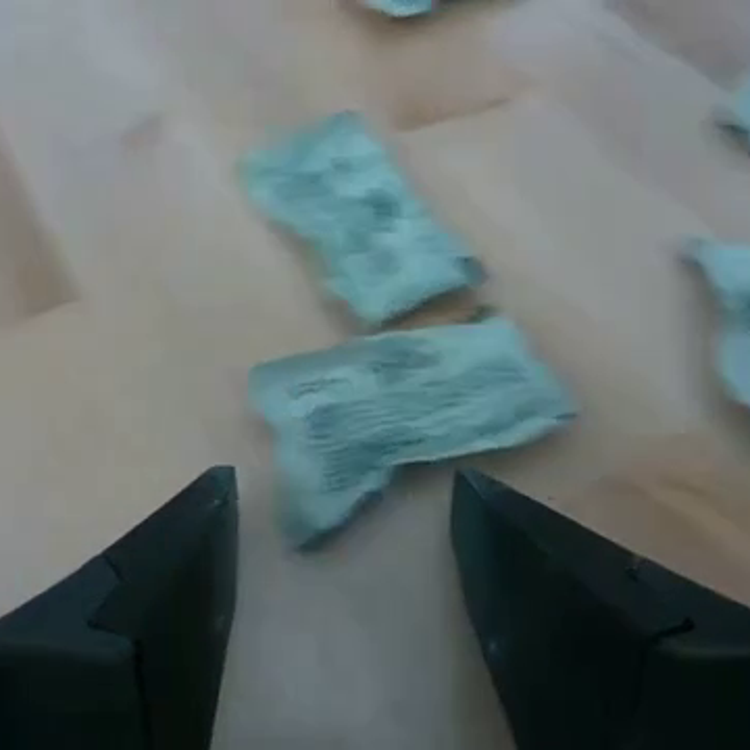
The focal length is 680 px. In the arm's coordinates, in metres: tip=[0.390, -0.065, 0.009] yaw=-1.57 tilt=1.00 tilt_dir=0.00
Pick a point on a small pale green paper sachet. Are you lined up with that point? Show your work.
Small pale green paper sachet: pixel (428, 394)
Where the gripper would land, going straight down: (349, 499)
Offset right in the image ~ 0.014 m
Offset up in the image ~ 0.018 m
Image right, in the arm's axes = (cos(yaw), sin(yaw)) = (cos(-1.57), sin(-1.57)) = (0.001, -1.000)
Image up, in the arm's axes = (-sin(yaw), cos(yaw)) = (1.000, 0.001)
Move = offset right * image right + offset up * image up = 0.014 * (0.001, -1.000) + 0.018 * (1.000, 0.001) = (0.018, -0.014) m
Target = tip + move = (0.390, -0.065) + (0.018, -0.014) = (0.408, -0.079) m
Distance to move = sqrt(0.018**2 + (-0.014)**2) = 0.023 m
Lined up (within 0.02 m)? 0.023 >= 0.02, so no
